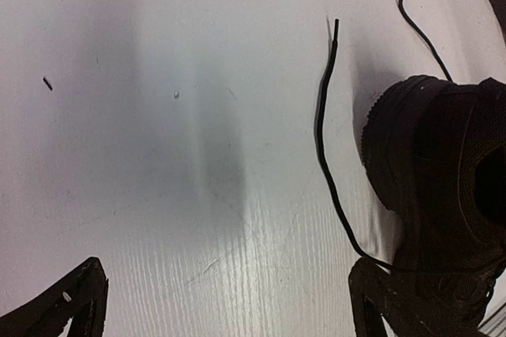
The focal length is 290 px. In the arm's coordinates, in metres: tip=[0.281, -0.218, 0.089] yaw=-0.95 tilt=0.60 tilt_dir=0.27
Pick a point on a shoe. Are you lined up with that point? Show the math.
Shoe: pixel (434, 132)
Spot straight below the gripper: (200, 224)
Offset right in the image ≈ 0.138 m
Offset up in the image ≈ 0.057 m
Image right, in the arm's axes = (cos(yaw), sin(yaw)) = (cos(-0.95), sin(-0.95)) = (0.582, -0.813)
Image up, in the arm's axes = (-sin(yaw), cos(yaw)) = (0.813, 0.582)
Move = offset right × image right + offset up × image up = 0.138 × (0.582, -0.813) + 0.057 × (0.813, 0.582) = (0.127, -0.079) m
New position = tip + move = (0.281, -0.218) + (0.127, -0.079) = (0.408, -0.297) m
Distance to move = √(0.127² + (-0.079)²) = 0.150 m
Lined up (within 0.02 m)? 0.150 ≥ 0.02, so no
